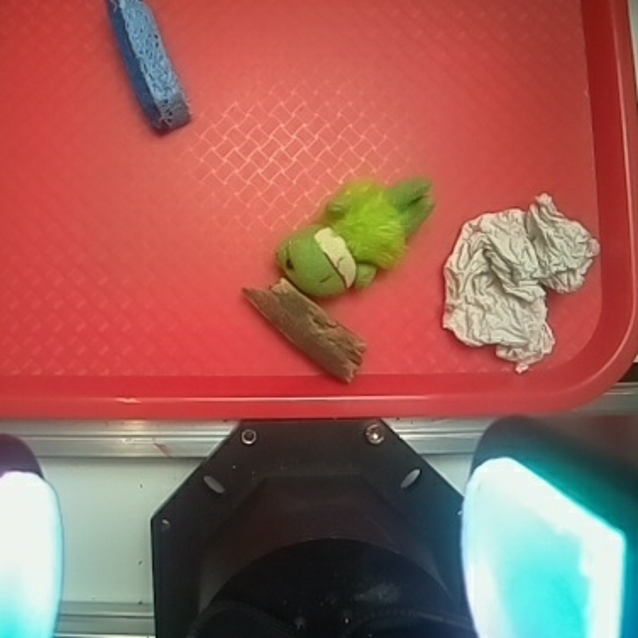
The estimated width of the wood chip is 2 centimetres.
From where the picture was taken, the green plush toy is about 25 centimetres away.
Physically, the wood chip is about 6 centimetres in length.
The crumpled paper appears at a camera distance of 27 centimetres.
In camera coordinates, the wood chip has a depth of 27 centimetres.
